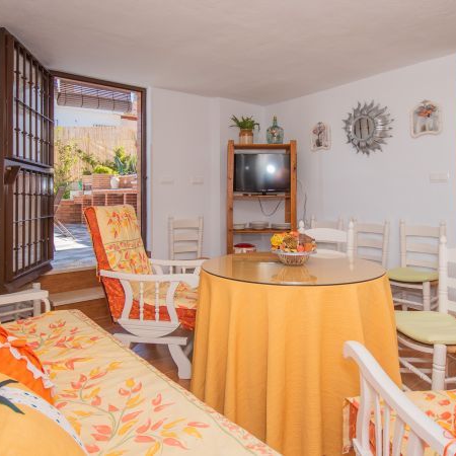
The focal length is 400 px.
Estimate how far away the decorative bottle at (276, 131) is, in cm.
525.0
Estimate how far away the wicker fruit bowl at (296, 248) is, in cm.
230.7
